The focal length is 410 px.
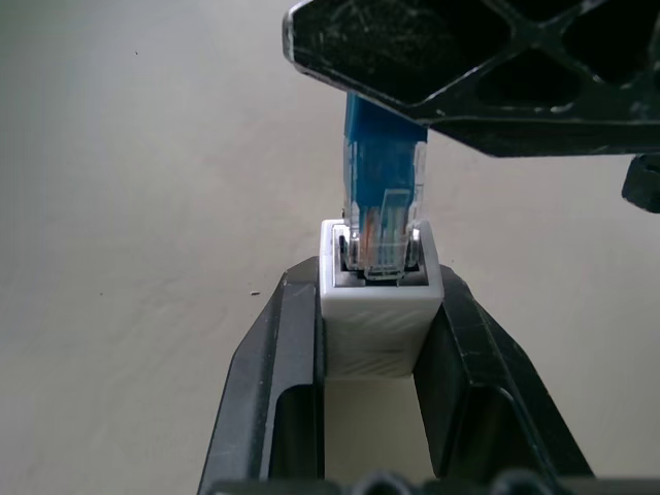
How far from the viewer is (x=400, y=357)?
7.8 cm

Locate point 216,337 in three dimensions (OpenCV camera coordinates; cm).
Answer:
(-2.6, 2.0, 9.1)

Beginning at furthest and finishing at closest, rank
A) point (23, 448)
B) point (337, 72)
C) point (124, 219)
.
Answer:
point (124, 219), point (23, 448), point (337, 72)

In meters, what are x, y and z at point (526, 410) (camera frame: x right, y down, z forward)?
(0.028, 0.023, 0.057)

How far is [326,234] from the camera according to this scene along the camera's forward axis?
0.255 ft

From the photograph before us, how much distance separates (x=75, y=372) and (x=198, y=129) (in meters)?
0.071

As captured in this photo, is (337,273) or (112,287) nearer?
(337,273)

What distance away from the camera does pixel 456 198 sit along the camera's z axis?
0.131 metres

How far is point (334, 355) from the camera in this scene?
7.8cm

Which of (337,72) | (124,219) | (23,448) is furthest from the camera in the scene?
(124,219)

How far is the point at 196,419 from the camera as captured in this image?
0.270 feet

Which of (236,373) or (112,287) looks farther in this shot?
(112,287)

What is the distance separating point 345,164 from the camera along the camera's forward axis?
0.062m

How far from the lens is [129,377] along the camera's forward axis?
0.083 m

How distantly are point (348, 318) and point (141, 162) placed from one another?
74mm

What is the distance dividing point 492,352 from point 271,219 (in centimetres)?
6.7

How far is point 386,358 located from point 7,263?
0.083m

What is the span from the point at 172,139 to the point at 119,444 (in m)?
0.077

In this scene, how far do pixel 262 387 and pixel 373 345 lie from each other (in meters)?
0.025

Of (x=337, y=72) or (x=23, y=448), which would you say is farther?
(x=23, y=448)

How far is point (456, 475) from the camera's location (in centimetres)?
6.4

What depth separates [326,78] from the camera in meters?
0.054

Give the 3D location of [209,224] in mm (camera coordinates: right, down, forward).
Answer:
(-31, -6, 104)
